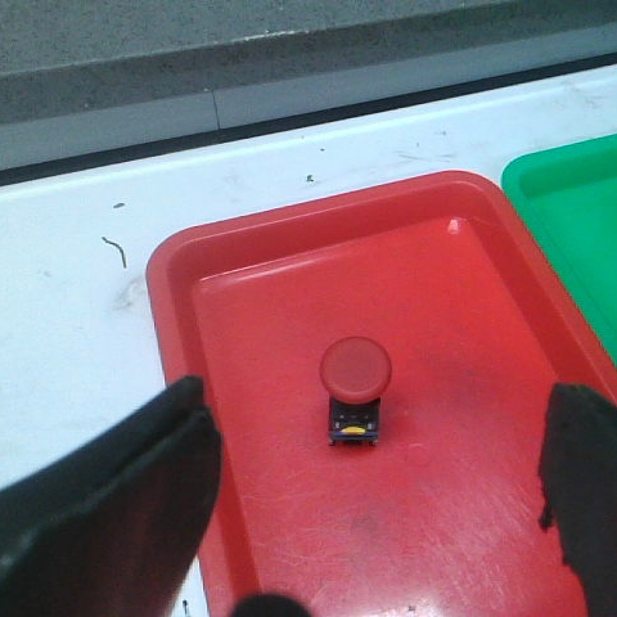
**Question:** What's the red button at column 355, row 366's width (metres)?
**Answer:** roughly 0.037 m

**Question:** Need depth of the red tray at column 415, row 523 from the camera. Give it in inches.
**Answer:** Its depth is about 14.0 in.

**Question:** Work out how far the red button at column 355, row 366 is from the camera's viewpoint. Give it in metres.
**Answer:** I'd estimate 0.329 m.

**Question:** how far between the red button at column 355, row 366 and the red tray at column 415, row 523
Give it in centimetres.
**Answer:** Straight line: 10.1 cm.

